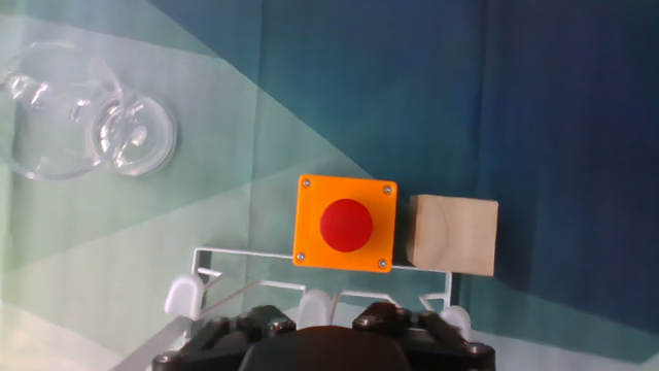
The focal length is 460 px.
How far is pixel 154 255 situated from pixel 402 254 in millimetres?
227

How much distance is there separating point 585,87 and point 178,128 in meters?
0.38

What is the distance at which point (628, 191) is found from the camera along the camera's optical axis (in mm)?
439

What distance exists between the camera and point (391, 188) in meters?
0.36

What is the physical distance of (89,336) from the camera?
423 millimetres

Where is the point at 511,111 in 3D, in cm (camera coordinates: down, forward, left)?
(-6.5, 43.7, -16.7)

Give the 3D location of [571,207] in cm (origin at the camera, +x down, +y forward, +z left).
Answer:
(2.5, 43.7, -22.4)

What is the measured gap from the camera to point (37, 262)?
0.42 meters

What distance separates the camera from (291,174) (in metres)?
0.43

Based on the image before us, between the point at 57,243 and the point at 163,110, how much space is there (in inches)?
6.06

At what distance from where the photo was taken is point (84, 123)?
0.43 meters

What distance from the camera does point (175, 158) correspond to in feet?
1.41

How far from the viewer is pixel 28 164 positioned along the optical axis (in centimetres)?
42.5

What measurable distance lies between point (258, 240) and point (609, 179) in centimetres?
33.2

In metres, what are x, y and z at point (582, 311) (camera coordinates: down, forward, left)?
(0.121, 0.435, -0.232)

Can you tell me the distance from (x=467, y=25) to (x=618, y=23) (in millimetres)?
144

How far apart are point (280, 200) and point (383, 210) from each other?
11.1 centimetres

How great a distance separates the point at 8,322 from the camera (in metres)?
0.42
